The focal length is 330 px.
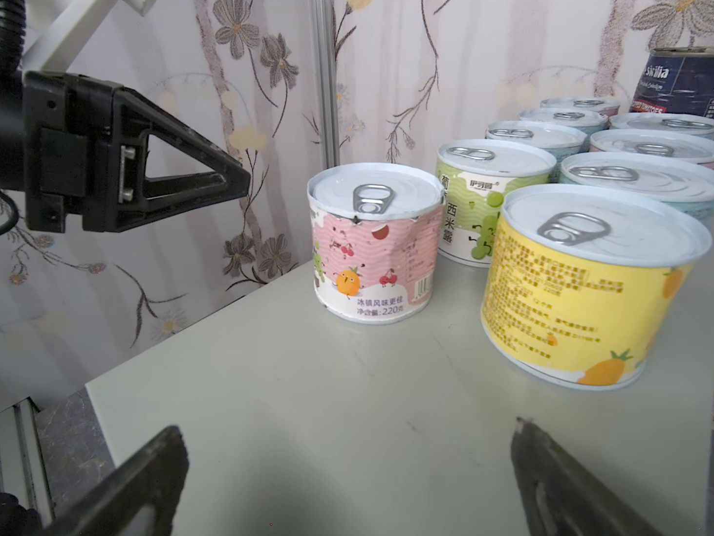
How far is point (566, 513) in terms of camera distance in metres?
0.074

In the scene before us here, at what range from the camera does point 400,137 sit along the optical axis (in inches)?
28.90

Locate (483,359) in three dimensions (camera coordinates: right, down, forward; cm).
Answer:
(6.1, 4.2, 16.6)

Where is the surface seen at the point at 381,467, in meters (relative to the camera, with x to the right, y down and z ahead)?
(0.009, 0.069, 0.125)

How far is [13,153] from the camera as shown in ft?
0.491

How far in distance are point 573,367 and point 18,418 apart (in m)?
0.778

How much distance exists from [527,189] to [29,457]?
715 millimetres

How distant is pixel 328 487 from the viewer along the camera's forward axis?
0.120 metres

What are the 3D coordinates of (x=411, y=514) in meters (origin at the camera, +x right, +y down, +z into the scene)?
(0.018, 0.076, 0.113)

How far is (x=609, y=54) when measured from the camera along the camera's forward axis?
1.522 ft

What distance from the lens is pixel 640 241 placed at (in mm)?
133

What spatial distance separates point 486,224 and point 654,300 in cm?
10.1

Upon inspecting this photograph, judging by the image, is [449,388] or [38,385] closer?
[449,388]

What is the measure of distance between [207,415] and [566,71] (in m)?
0.625

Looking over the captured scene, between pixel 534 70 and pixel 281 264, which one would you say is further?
pixel 281 264

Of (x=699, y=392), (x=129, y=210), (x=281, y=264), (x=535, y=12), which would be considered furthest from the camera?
(x=281, y=264)

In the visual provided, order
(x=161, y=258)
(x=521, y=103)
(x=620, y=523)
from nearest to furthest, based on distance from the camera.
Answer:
1. (x=620, y=523)
2. (x=521, y=103)
3. (x=161, y=258)

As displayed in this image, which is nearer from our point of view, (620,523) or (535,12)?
(620,523)

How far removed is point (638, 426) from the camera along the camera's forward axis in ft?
0.448

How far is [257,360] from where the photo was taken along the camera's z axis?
16.7cm

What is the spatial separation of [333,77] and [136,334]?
68.8cm

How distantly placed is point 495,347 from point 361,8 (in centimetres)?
73.7

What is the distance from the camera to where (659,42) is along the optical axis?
0.429 m
